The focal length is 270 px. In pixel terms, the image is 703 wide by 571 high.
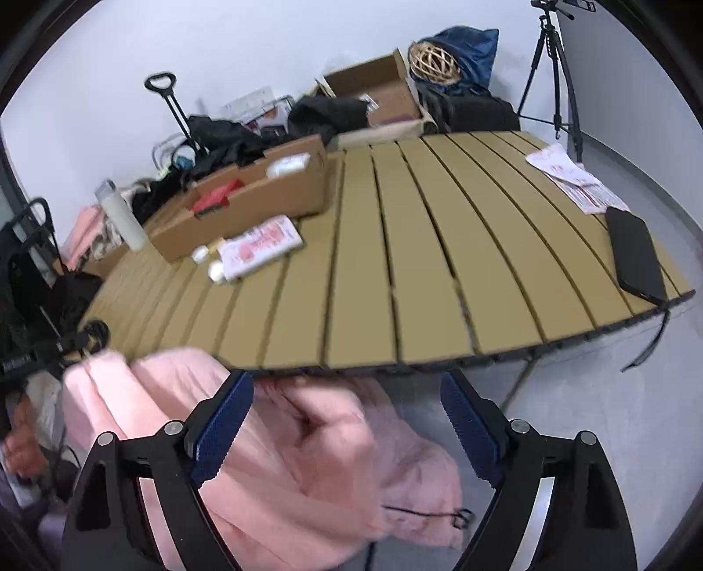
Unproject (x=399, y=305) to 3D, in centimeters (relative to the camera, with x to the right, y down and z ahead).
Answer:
(4.5, 0.6, 22.7)

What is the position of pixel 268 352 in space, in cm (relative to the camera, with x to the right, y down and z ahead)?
(-6.9, 4.8, 22.9)

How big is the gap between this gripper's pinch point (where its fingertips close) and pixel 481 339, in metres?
0.12

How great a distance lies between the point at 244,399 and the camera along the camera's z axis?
103 millimetres

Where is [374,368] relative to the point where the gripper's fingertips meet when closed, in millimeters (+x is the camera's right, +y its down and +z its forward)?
(19, 16, 68)

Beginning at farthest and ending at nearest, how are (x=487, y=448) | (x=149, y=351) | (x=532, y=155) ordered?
(x=532, y=155)
(x=149, y=351)
(x=487, y=448)

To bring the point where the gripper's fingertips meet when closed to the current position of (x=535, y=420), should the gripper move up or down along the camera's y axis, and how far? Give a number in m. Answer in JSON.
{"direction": "down", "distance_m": 0.264}

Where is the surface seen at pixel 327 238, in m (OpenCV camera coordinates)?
(-0.024, -0.072, 0.322)

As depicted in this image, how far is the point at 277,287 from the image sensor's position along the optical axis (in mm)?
286

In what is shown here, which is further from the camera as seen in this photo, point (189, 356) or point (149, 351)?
point (149, 351)

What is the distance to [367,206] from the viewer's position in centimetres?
35.0

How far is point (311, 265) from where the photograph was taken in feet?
0.97

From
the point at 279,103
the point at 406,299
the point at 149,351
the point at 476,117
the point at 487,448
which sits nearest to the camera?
the point at 487,448

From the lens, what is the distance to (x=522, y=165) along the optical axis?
0.34 m

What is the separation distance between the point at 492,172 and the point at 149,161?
1.53 m

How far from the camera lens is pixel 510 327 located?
0.599 ft

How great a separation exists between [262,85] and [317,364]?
45.86 inches

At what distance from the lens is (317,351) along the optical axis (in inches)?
8.51

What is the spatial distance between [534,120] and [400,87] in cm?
62.4

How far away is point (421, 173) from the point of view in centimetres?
38.2

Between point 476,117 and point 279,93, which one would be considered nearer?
point 476,117

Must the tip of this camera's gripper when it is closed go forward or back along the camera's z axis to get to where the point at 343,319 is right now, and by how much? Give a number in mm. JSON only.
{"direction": "forward", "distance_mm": 104}

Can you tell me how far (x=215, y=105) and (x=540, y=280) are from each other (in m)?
1.31

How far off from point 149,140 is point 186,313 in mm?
1309

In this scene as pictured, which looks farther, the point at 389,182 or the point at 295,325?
the point at 389,182

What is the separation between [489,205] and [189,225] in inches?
17.01

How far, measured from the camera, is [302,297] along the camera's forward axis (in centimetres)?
26.5
